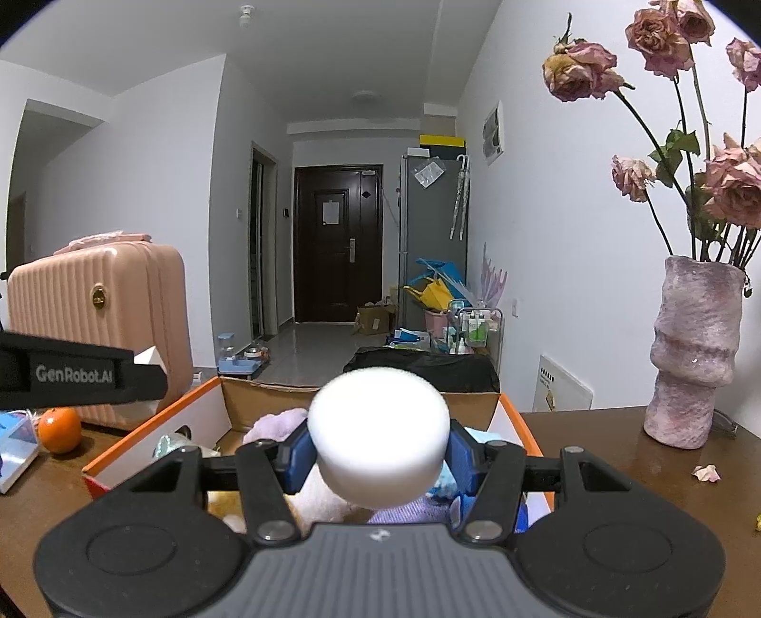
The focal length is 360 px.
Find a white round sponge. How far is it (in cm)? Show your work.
Location: (379, 435)
Edges: (317, 453), (449, 420)
Apparent size = √((449 − 317)² + (453 − 420)²) = 136 px
Real size ≈ 4.9 cm
Depth = focal length × real size ÷ apparent size = 360 × 4.9 ÷ 136 = 13.0 cm
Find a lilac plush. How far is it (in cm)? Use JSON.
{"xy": [276, 423], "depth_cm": 26.8}
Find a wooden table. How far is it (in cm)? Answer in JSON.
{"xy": [595, 433], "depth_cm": 39.6}
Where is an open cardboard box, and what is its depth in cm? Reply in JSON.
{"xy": [200, 409], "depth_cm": 34.5}
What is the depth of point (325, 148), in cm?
416.5
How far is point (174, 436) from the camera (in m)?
0.266
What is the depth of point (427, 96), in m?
2.879
